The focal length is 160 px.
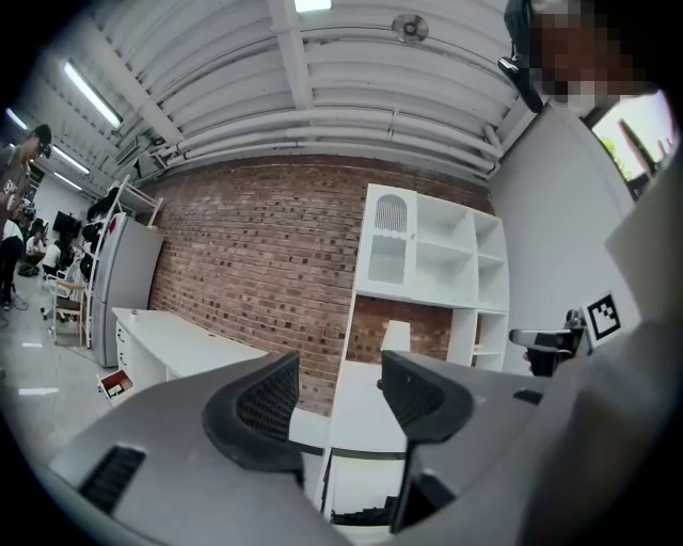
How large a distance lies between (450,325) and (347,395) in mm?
873

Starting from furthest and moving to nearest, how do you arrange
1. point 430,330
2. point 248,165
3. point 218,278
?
1. point 248,165
2. point 218,278
3. point 430,330

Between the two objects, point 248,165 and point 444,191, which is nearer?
point 444,191

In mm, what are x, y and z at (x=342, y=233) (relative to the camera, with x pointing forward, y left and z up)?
(1201, -13, 297)

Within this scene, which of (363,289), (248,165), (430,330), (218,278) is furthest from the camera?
(248,165)

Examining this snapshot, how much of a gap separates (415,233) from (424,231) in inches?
13.54

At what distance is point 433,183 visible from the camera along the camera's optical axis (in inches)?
50.07

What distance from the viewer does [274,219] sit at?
1260mm

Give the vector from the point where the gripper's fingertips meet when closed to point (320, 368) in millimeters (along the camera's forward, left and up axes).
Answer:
(902, 143, -612)

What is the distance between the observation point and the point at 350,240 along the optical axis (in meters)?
1.184

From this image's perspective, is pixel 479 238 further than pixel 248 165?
No

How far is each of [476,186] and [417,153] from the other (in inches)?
29.55

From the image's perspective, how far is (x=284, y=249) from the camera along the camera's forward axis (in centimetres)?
119.9

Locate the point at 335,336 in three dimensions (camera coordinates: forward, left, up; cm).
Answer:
(105.3, 3.2, -43.9)

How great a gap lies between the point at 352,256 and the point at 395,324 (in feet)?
1.846

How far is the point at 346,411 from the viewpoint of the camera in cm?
53.0

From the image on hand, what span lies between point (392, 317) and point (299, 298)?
2.165 ft

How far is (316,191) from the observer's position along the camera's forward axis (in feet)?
4.254

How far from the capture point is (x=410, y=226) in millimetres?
838

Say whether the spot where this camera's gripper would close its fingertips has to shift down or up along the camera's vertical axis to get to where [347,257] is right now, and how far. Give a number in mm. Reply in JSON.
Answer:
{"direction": "up", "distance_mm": 159}

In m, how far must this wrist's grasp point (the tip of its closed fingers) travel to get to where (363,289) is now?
0.679

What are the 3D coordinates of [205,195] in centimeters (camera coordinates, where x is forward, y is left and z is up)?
(139.5, 150.6, 85.7)

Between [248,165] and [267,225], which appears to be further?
[248,165]

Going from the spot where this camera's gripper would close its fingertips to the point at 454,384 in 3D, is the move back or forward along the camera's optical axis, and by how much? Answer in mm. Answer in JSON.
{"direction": "back", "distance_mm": 65}

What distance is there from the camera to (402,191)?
0.890 metres

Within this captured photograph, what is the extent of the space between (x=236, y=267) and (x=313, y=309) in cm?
73.8

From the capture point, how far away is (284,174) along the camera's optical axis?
1.364 m
